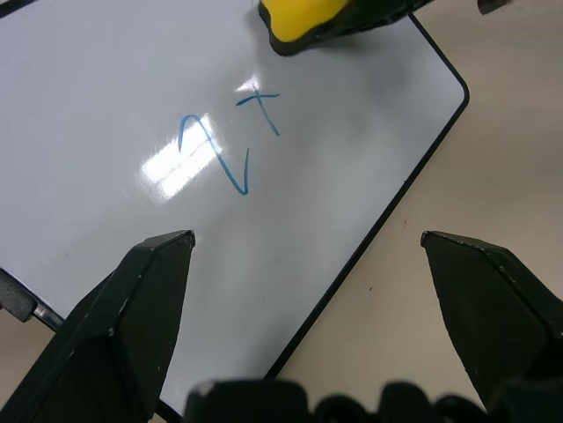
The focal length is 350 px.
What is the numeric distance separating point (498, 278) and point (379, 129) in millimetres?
160

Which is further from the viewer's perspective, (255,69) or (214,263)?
(255,69)

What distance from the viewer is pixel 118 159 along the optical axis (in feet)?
0.503

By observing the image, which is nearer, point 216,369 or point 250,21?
point 216,369

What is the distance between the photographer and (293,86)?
0.196 meters

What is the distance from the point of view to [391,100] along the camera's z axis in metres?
0.223

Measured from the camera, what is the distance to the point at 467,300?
0.081 metres

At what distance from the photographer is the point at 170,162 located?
0.533ft

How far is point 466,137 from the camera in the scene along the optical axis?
0.241 meters

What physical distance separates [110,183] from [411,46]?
0.213m

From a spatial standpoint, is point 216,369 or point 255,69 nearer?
point 216,369

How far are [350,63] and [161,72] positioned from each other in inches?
4.50

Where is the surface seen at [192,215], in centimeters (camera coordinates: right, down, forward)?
(-4.1, 0.1, 16.2)

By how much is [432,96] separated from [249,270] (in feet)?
0.579

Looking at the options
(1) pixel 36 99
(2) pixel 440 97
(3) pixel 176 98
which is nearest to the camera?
(1) pixel 36 99

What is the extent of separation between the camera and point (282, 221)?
0.592 feet

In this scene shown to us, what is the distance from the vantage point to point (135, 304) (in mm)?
65

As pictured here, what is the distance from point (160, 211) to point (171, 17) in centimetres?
10.0

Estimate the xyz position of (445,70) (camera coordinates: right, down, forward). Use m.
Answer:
(0.119, -0.103, 0.249)

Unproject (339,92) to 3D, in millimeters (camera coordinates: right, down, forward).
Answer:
(35, -72, 208)

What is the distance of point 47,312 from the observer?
134 mm

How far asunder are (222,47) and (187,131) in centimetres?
5.2

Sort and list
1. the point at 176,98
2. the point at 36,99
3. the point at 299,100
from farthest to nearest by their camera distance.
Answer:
1. the point at 299,100
2. the point at 176,98
3. the point at 36,99
